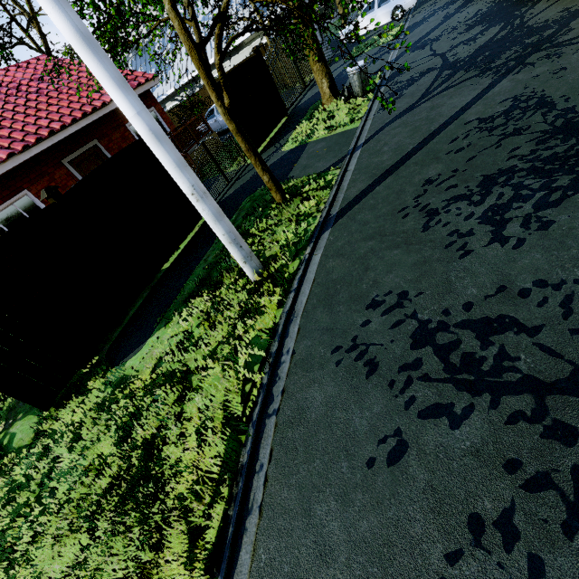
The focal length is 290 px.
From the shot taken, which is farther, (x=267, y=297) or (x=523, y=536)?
(x=267, y=297)

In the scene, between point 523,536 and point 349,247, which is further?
point 349,247

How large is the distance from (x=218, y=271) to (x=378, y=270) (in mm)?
3322

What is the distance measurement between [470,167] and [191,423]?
5467 millimetres

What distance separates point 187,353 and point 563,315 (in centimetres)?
461

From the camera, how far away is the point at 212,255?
6.55m

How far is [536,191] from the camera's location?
3.58 meters

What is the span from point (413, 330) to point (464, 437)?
3.59 ft

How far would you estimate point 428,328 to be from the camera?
303 cm

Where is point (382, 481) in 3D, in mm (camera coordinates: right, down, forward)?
(745, 1545, 2326)

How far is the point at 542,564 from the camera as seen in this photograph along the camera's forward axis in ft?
5.57

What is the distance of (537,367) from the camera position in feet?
7.72

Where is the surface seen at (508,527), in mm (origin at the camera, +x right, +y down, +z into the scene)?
(1402, 1524, 1851)

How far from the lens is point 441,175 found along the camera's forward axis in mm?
4750

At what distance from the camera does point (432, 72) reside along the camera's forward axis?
8234 millimetres

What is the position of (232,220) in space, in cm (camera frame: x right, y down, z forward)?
(-145, -177, 742)

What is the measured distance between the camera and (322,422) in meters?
2.89

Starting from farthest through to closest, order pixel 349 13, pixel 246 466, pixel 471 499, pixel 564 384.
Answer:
pixel 349 13 → pixel 246 466 → pixel 564 384 → pixel 471 499

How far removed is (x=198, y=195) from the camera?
13.1ft

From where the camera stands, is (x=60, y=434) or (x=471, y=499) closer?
(x=471, y=499)

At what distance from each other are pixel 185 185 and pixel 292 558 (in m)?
4.11

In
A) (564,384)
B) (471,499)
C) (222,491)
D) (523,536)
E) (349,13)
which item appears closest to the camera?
(523,536)

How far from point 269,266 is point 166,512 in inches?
138
